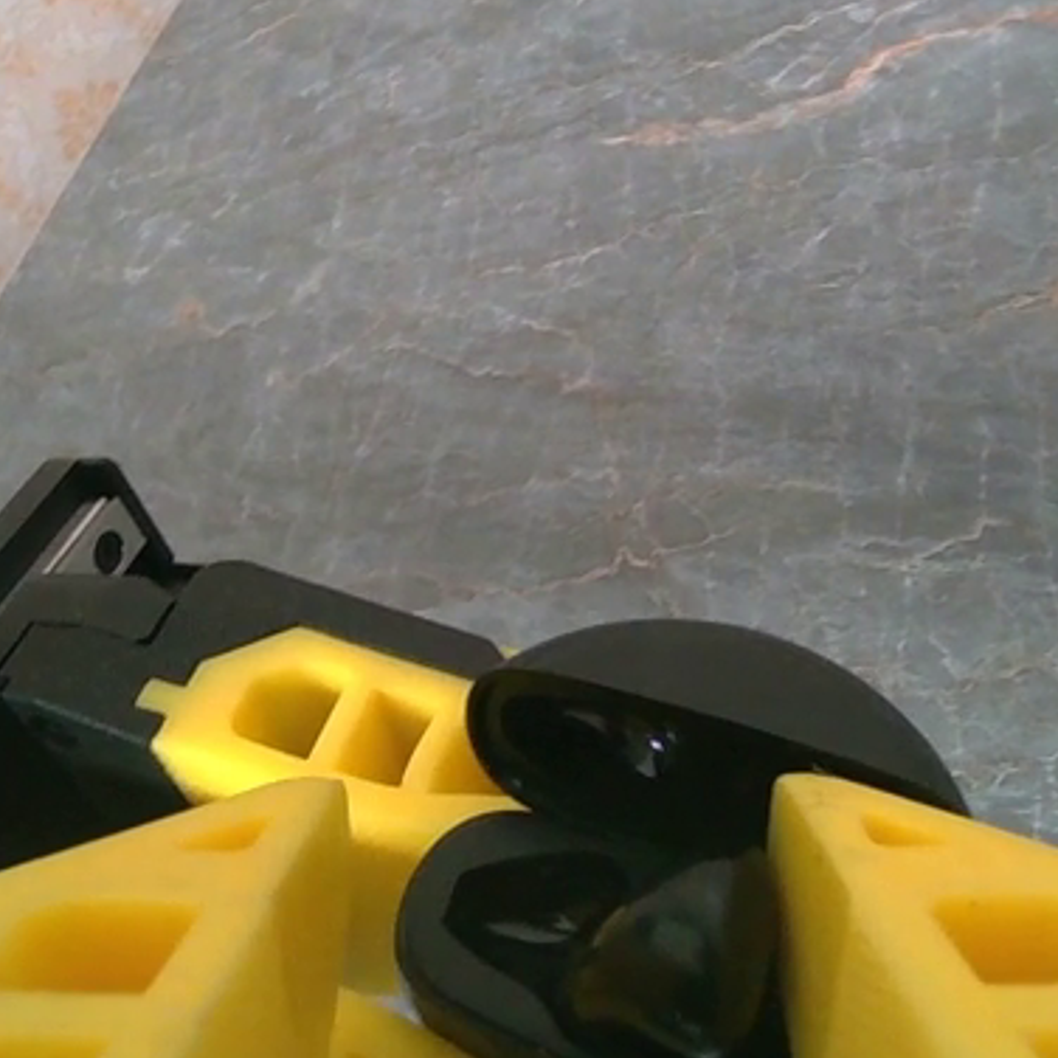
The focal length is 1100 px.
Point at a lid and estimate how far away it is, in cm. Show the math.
Pixel: (648, 730)
Endpoints: (471, 735), (921, 735)
Span in the image = 921 - 471 = 450 px
Real span ≈ 4.2 cm
Distance from the camera = focal length × real span / span in the image = 1100 × 4.2 / 450 = 10.3 cm
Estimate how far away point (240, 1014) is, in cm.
6.5
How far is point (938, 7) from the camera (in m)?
0.367
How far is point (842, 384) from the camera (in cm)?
32.7
